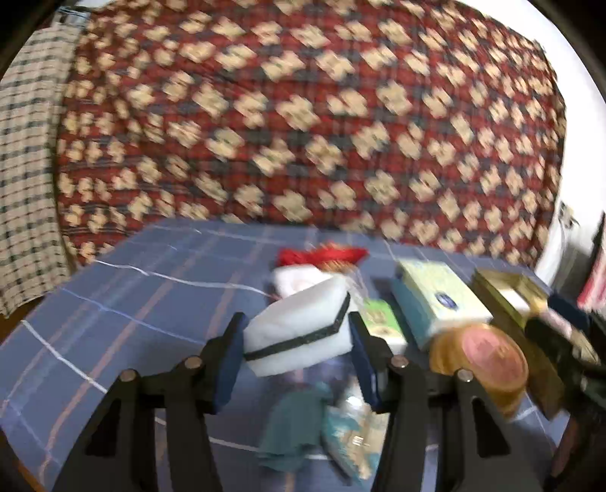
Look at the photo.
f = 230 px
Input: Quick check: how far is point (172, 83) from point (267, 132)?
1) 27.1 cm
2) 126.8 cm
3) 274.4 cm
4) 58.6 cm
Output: 1) 27.1 cm
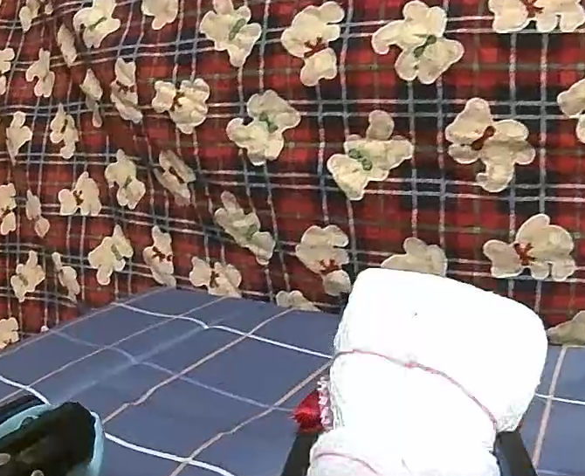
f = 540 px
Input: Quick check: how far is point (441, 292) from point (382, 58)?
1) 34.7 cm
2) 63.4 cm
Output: 1) 34.7 cm
